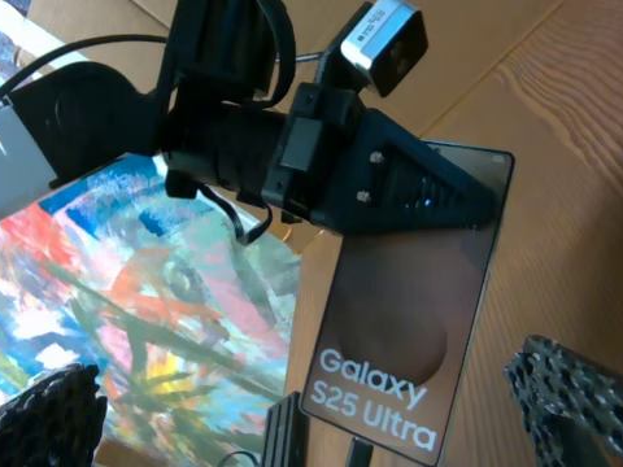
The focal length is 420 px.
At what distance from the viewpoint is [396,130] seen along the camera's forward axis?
21.5cm

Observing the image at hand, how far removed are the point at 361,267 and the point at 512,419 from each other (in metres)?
0.175

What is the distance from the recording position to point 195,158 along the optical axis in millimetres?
259

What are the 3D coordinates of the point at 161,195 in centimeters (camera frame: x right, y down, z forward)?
(-29.9, -7.6, 82.2)

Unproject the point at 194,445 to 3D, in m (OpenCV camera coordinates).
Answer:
(-0.397, 0.715, 1.396)

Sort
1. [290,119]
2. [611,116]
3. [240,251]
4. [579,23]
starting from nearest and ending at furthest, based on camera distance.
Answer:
[290,119]
[611,116]
[579,23]
[240,251]

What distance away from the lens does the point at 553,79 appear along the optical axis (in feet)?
1.607

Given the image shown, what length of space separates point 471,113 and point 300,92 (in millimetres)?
465

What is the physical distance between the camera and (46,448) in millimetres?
74

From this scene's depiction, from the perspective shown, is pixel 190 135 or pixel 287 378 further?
pixel 287 378

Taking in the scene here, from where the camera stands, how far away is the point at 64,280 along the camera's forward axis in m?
0.996

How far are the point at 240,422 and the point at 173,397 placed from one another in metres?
0.219

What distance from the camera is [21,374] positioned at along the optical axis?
4.098ft

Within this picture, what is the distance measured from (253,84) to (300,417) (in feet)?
1.297

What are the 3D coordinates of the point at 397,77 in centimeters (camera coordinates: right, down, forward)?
(5.1, -9.3, 25.3)

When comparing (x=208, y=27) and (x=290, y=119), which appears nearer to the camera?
(x=290, y=119)

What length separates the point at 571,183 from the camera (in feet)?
1.251

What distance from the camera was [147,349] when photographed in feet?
3.689

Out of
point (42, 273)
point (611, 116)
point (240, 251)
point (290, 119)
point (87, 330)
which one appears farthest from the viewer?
point (87, 330)

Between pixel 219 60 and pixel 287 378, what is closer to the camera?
pixel 219 60

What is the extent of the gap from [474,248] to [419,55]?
0.123m

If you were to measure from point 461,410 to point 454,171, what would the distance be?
22.0 centimetres

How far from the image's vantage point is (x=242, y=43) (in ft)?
0.837
